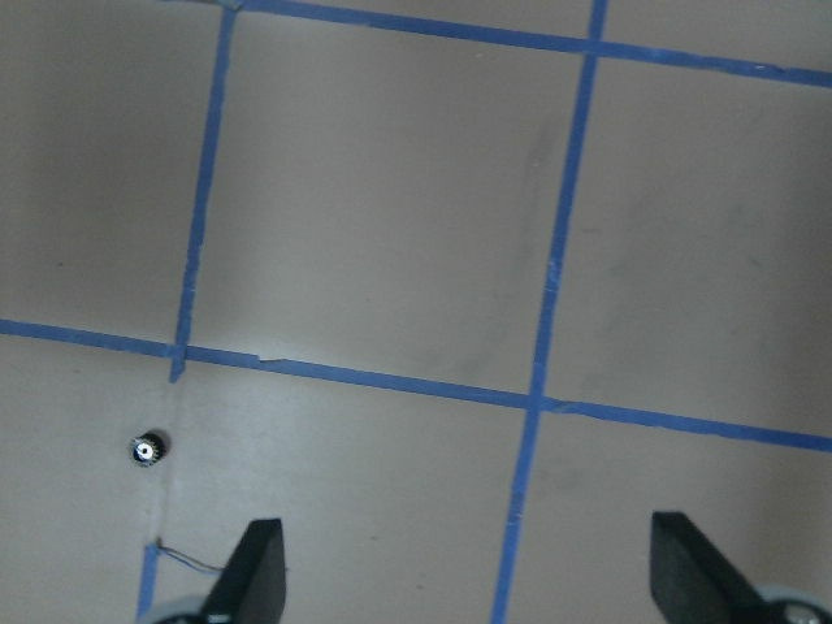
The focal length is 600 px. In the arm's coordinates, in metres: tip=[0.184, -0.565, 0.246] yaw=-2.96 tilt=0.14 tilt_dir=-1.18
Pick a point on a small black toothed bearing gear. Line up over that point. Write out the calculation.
Small black toothed bearing gear: at (148, 447)
Spot straight below the gripper: (448, 404)
Gap right in the image ≈ -0.207 m
Gap up in the image ≈ -0.026 m
Image right, in the arm's axes = (cos(yaw), sin(yaw)) = (cos(-2.96), sin(-2.96)) = (-0.984, -0.181)
Image up, in the arm's axes = (-sin(yaw), cos(yaw)) = (0.181, -0.984)
Move = gap right × image right + gap up × image up = -0.207 × (-0.984, -0.181) + (-0.026) × (0.181, -0.984) = (0.199, 0.063) m
Target = tip + move = (0.184, -0.565) + (0.199, 0.063) = (0.383, -0.502) m
Distance to move = √(0.199² + 0.063²) = 0.209 m
Already lined up (within 0.02 m)? 0.209 ≥ 0.02, so no
